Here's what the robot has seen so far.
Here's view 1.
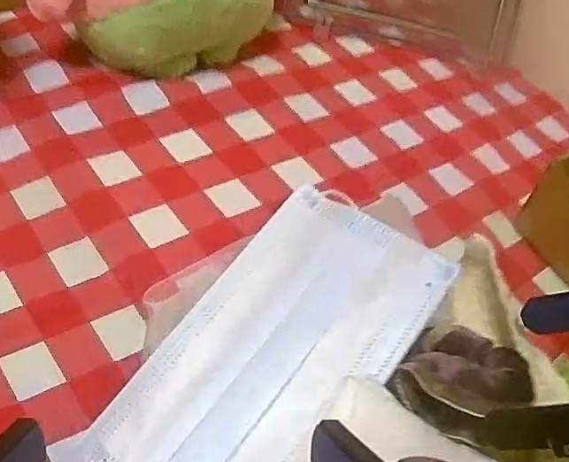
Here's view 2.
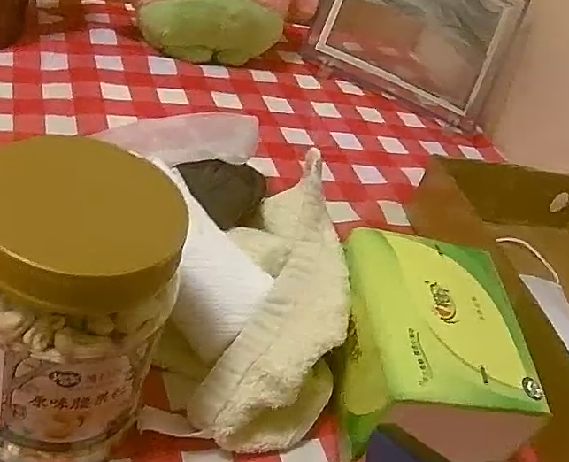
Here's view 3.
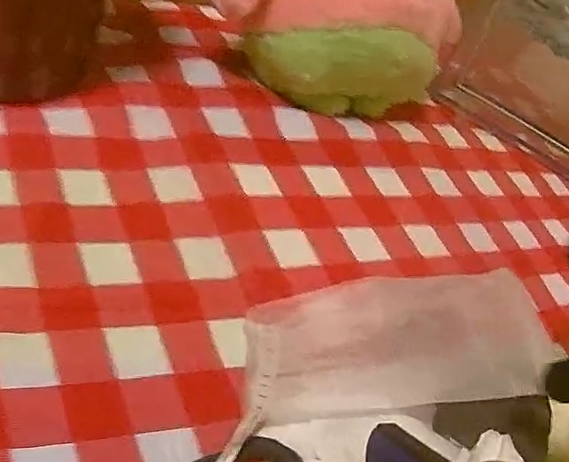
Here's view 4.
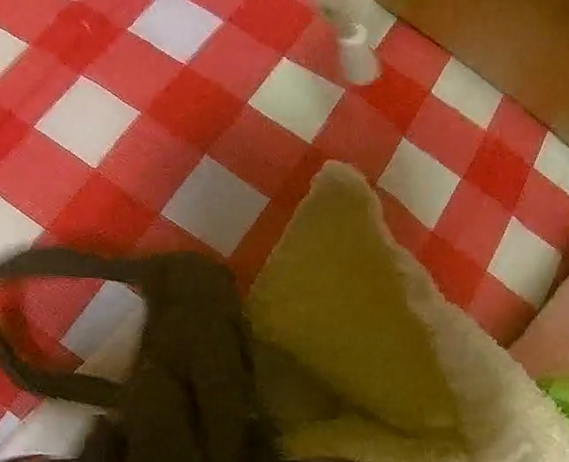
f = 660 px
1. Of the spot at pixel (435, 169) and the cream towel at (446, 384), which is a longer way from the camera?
The spot at pixel (435, 169).
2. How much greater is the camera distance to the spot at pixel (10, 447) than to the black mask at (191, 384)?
Around 5 cm.
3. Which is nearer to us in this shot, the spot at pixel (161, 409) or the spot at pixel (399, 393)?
The spot at pixel (161, 409).
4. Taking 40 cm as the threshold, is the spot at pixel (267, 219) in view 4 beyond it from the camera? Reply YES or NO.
NO.
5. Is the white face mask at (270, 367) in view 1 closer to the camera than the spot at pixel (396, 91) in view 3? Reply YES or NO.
YES.
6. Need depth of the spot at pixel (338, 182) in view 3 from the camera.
Around 45 cm.
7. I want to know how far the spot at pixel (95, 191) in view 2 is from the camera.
Around 27 cm.
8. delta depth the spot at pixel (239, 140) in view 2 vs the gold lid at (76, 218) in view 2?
Around 19 cm.
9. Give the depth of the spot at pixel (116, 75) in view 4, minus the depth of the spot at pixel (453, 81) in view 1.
-36 cm.
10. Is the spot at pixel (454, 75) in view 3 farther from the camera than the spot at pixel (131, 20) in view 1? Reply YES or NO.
YES.
